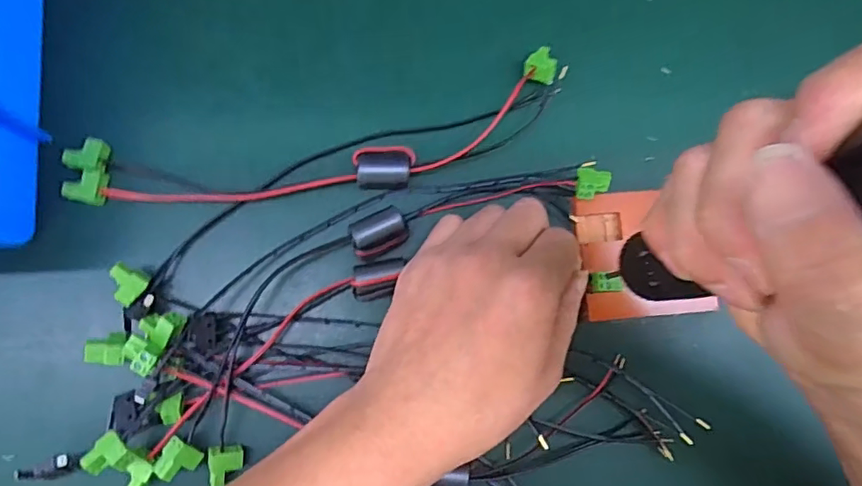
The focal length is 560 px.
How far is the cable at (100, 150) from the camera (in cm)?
31.0
